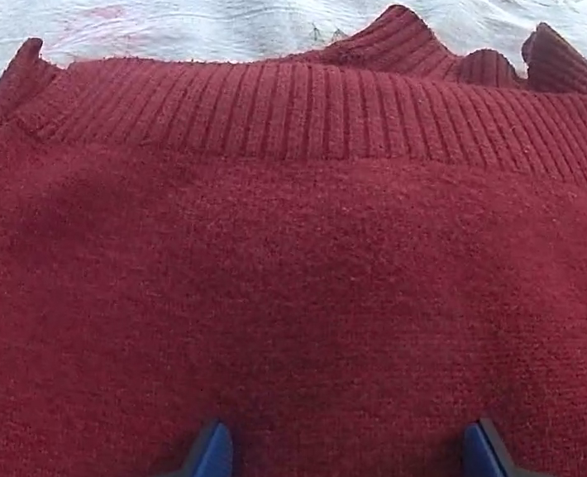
| sweater in frame | Yes |
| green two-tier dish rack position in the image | Can't see any green two-tier dish rack |
| camera range to the spot at (312, 277) | 13.4 cm |
